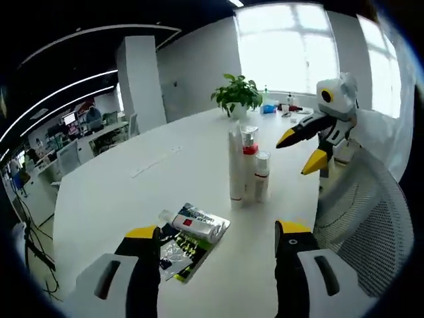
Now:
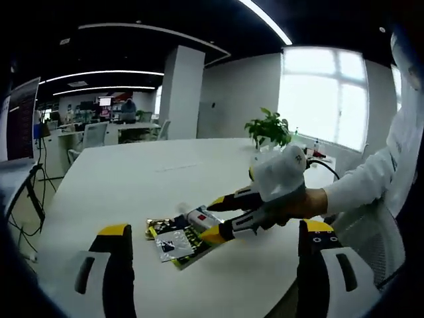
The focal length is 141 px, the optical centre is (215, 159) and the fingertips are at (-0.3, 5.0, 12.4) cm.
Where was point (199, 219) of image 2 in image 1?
[185, 225]
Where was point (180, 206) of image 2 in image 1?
[163, 214]
